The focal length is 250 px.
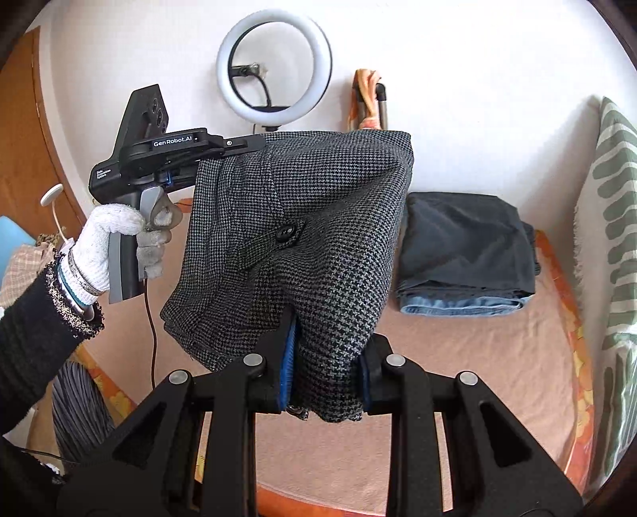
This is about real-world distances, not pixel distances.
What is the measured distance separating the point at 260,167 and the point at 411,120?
400 mm

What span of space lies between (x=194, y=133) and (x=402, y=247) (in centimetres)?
32.9

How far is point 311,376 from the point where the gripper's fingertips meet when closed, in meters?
0.043

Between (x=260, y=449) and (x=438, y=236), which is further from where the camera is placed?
(x=438, y=236)

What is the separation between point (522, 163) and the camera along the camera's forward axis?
0.382m

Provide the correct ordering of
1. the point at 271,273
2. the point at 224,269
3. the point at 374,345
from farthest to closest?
the point at 224,269
the point at 271,273
the point at 374,345

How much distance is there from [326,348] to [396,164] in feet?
0.422

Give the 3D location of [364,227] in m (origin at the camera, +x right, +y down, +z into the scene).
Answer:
(0.022, -0.012, 0.116)

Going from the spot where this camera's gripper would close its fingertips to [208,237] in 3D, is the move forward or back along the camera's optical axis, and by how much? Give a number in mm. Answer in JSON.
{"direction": "forward", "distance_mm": 48}

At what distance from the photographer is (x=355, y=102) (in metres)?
0.416

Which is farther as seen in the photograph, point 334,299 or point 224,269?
point 224,269

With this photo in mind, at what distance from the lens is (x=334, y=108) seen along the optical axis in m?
0.465

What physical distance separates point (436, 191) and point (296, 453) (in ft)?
1.867

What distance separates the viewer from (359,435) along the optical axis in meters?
0.232

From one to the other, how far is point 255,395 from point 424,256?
0.341 m

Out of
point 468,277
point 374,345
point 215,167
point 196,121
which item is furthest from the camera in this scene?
point 196,121

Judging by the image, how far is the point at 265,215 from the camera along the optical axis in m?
0.176

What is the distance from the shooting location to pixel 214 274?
17.1 cm

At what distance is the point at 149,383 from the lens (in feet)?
0.913

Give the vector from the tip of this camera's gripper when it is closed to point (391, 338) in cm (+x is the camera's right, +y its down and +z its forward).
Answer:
(10.4, 8.8, 19.9)

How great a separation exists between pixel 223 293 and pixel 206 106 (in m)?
0.617

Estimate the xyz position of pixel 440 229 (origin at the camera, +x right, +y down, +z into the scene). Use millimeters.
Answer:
(206, -38, 380)

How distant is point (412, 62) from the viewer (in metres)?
0.345

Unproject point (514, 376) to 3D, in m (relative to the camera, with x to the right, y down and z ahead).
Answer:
(0.282, 0.179, 0.236)

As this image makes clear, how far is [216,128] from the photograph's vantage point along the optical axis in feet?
1.893

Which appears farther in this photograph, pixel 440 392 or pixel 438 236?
pixel 438 236

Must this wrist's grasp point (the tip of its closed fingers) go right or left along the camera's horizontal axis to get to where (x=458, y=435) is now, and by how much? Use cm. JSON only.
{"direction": "right", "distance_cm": 3.9}
